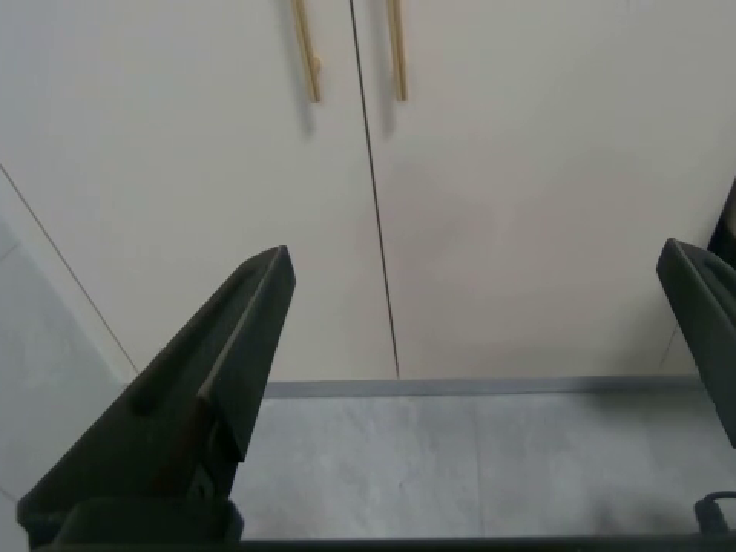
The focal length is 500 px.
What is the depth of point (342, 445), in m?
0.794
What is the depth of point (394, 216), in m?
0.570
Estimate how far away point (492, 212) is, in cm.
56.9
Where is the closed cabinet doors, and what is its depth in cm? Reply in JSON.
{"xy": [354, 169], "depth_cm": 53.0}
